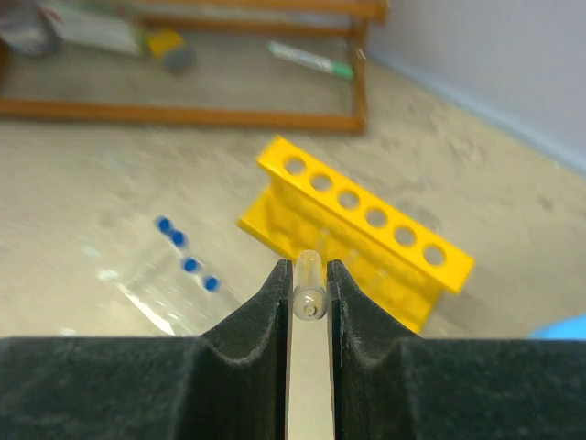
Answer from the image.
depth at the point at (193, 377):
37 mm.
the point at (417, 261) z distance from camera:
355 mm.
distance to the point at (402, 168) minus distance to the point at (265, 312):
413 mm.
